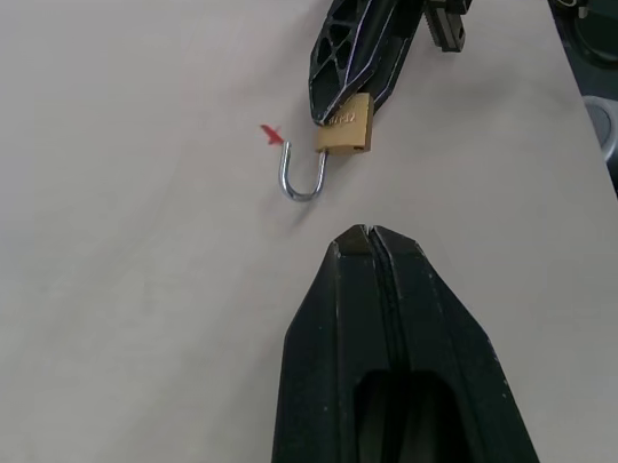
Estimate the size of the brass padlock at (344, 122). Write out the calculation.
Physical size ≈ 2.1 cm
Edges: (342, 155), (347, 100)
Apparent size = √((347 - 342)² + (155 - 100)²) = 55 px
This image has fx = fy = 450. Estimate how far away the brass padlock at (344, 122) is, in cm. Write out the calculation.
Distance = focal length · physical size / apparent size = 450 · 2.1 / 55 = 17.2 cm
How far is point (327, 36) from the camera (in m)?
0.18
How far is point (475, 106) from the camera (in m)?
0.22
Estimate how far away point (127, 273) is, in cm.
16.6
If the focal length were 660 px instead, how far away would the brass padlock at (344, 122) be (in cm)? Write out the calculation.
Distance = focal length · physical size / apparent size = 660 · 2.1 / 55 = 25.2 cm
